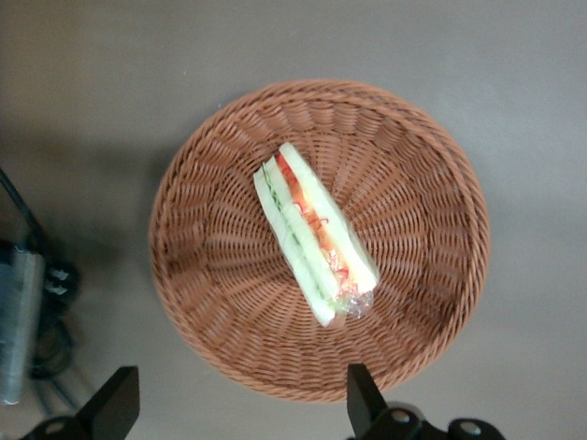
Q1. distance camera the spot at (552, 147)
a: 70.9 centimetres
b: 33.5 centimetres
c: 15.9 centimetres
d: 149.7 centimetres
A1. b

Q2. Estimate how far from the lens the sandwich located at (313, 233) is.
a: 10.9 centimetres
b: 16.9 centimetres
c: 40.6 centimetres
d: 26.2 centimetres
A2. d

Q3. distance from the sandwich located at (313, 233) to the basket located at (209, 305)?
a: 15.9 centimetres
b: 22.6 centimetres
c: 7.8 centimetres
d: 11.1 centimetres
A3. a

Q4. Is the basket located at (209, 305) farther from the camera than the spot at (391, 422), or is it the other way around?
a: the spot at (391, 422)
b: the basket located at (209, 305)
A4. b

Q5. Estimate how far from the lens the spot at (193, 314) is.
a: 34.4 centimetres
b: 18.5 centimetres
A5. a

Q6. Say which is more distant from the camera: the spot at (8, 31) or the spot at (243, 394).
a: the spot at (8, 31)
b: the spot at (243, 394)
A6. b

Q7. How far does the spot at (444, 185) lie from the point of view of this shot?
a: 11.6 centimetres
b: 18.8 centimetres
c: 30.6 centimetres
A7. c

